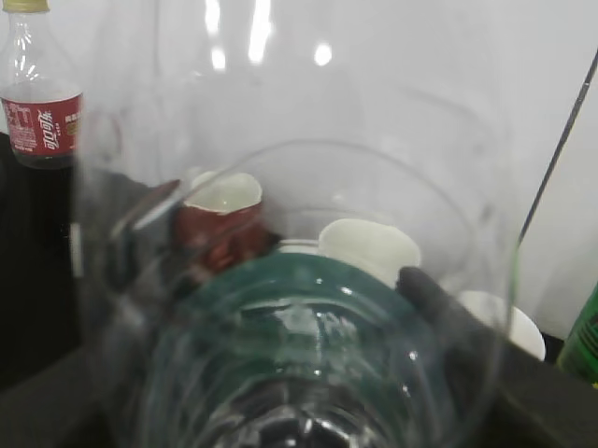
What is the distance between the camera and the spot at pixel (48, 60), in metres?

0.413

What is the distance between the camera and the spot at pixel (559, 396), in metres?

0.065

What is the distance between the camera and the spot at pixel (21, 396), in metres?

0.066

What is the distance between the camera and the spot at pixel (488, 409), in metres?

0.067

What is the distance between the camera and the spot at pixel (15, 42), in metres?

0.399

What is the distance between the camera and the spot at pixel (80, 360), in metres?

0.078

